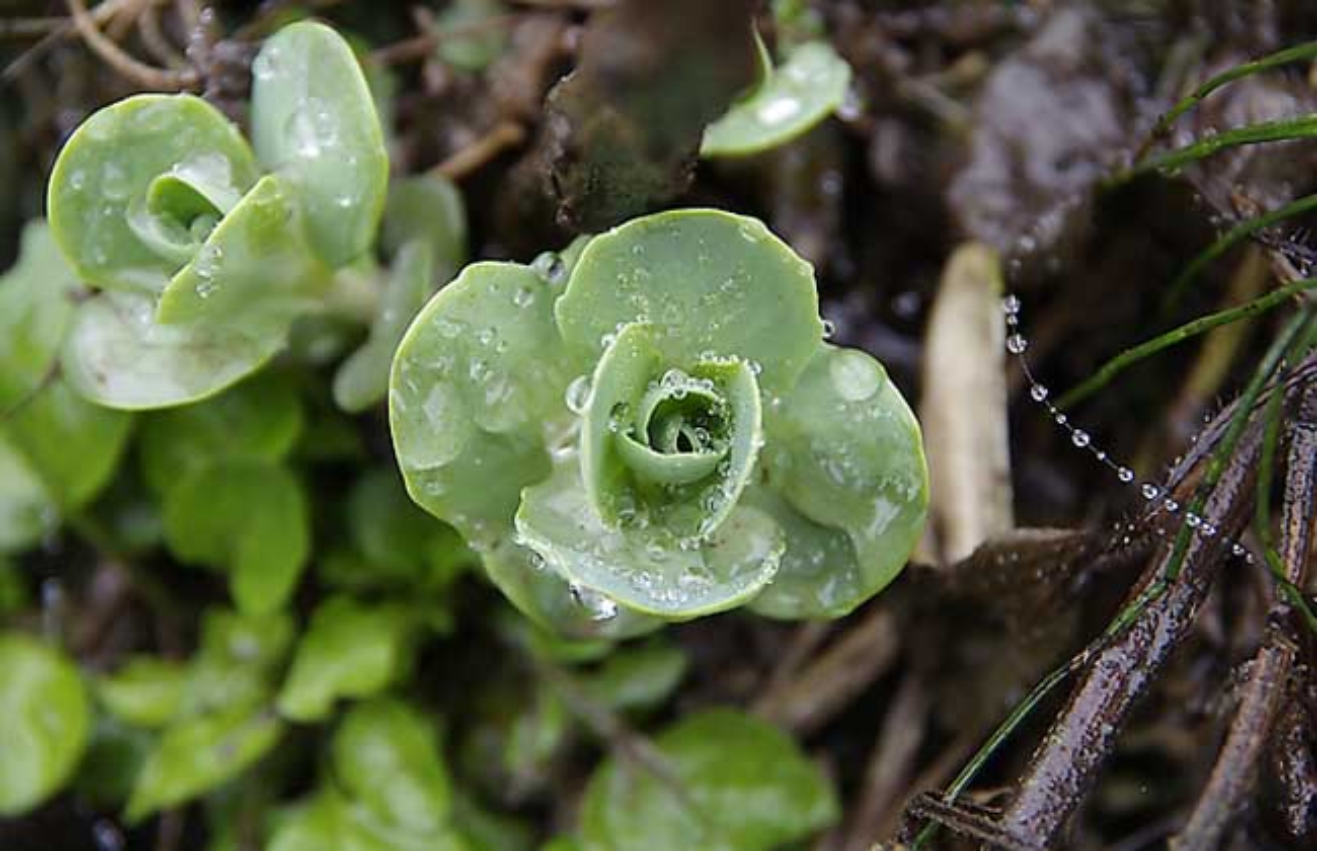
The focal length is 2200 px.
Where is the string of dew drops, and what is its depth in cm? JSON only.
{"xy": [1091, 446], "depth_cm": 19.1}
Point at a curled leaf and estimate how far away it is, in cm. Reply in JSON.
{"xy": [321, 136], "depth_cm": 18.8}
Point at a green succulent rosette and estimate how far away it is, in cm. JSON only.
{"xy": [657, 432], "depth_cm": 17.6}
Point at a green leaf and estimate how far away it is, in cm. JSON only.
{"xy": [479, 398], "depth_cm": 17.9}
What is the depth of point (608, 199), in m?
0.183
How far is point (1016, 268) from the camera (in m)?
0.222
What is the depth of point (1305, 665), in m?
0.177
